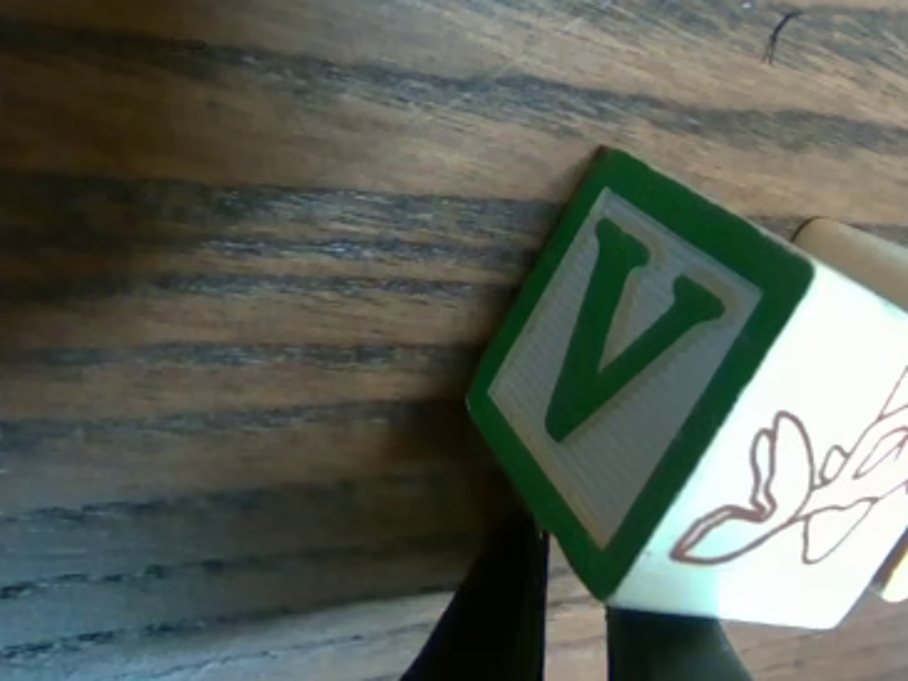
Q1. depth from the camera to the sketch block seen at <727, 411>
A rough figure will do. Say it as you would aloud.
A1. six centimetres

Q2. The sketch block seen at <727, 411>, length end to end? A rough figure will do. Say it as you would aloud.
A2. four centimetres

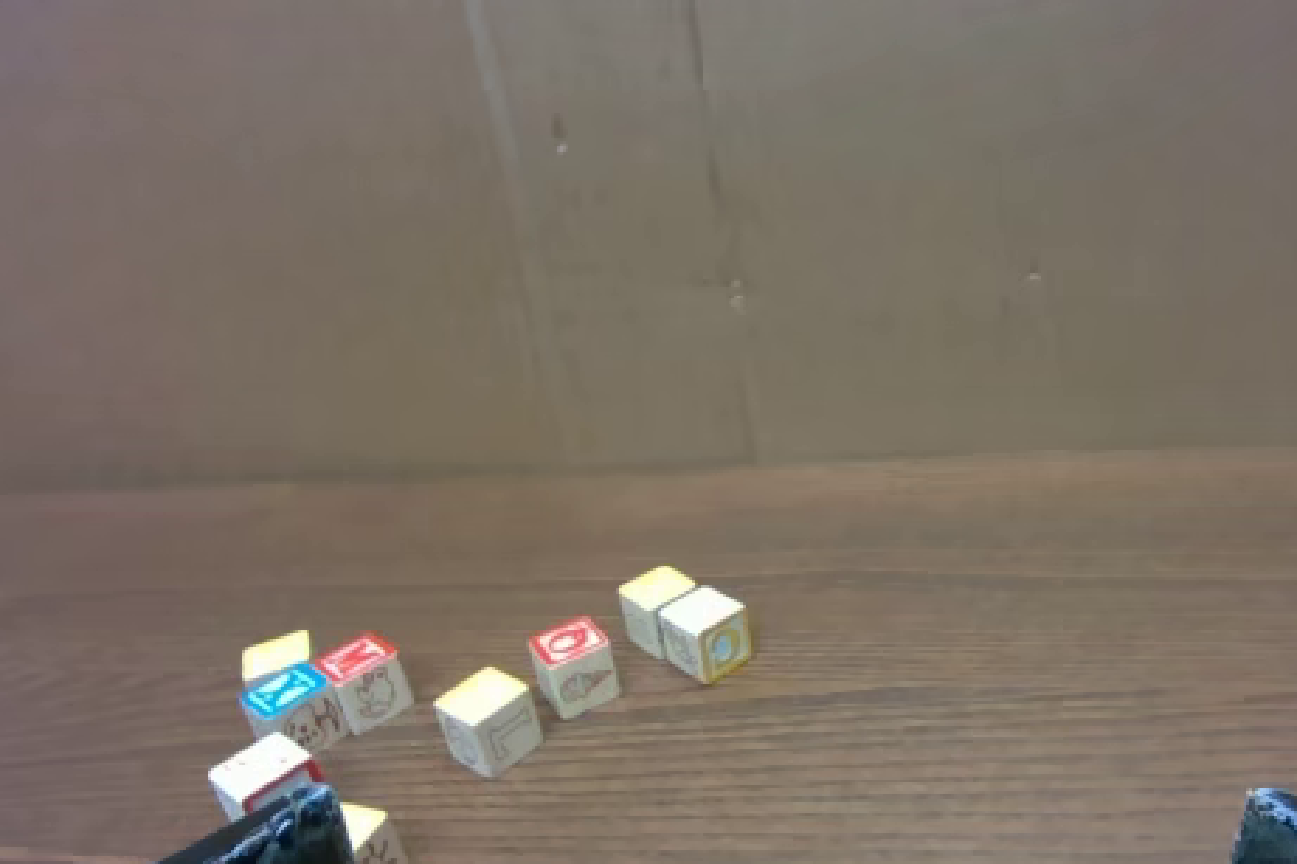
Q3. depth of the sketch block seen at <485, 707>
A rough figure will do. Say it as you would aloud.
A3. thirty-eight centimetres

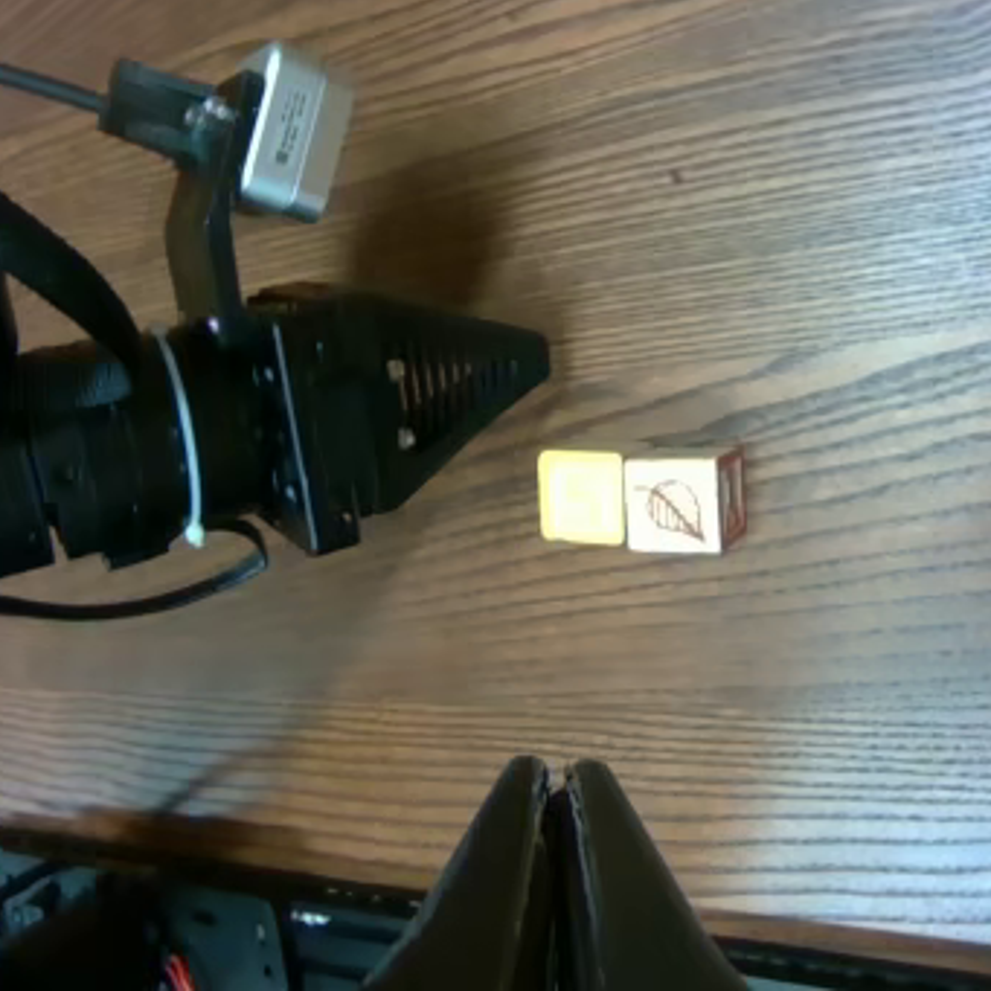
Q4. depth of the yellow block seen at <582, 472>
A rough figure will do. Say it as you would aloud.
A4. thirty-one centimetres

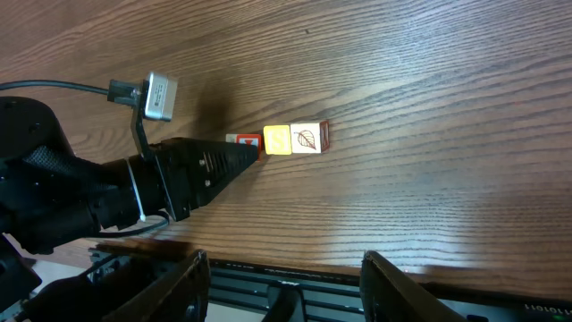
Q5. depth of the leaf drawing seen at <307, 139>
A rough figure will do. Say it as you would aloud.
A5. twenty-eight centimetres

